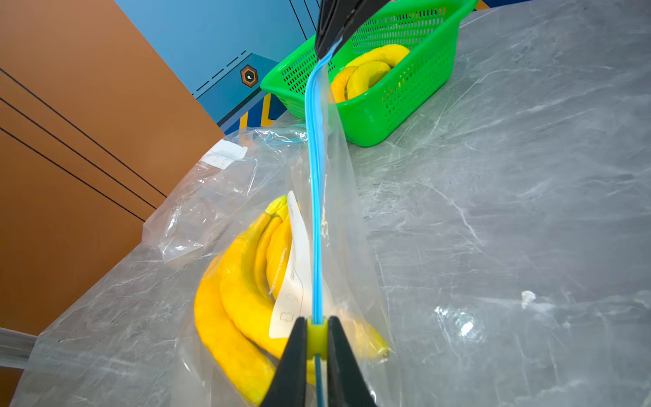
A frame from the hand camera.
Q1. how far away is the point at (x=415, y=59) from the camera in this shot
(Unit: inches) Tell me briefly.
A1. Approximately 10.9 in.

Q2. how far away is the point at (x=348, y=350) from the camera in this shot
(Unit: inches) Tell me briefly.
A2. Approximately 2.9 in.

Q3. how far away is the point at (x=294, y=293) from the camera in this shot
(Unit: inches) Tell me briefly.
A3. Approximately 7.5 in.

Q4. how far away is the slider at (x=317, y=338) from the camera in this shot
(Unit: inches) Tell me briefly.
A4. Approximately 3.4 in.

